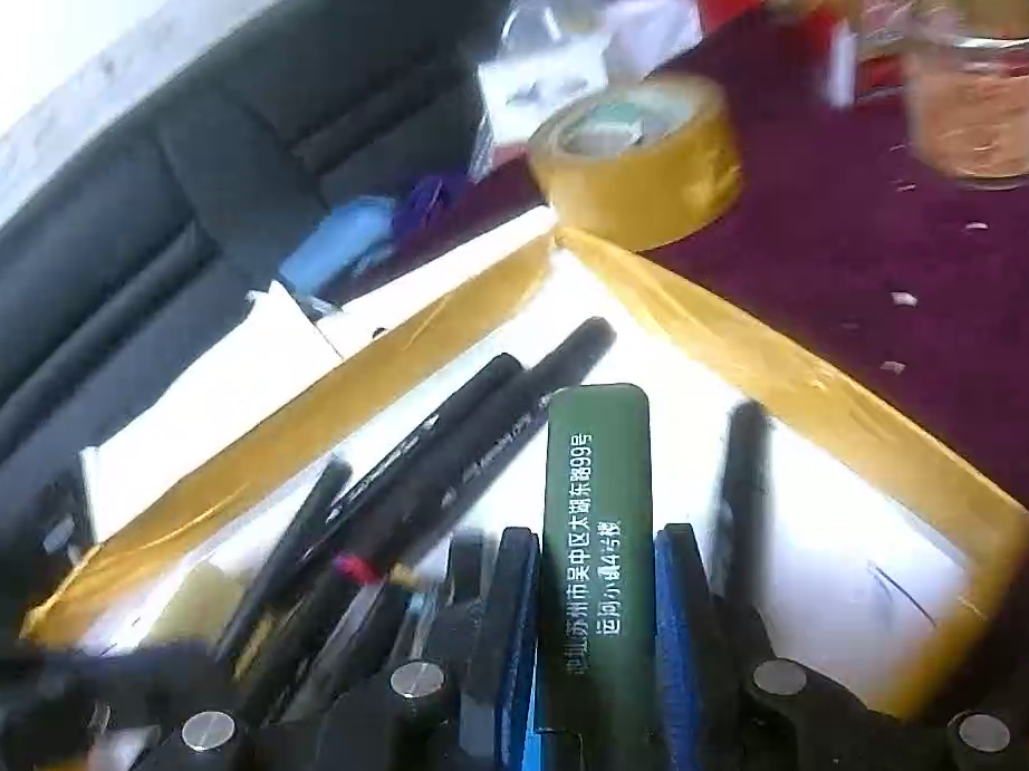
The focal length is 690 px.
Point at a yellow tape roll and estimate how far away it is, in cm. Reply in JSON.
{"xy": [638, 157], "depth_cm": 31.4}
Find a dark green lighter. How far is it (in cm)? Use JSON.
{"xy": [596, 548], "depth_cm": 11.8}
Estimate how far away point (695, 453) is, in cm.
23.6
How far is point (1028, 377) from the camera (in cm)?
22.0
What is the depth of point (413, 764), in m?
0.07
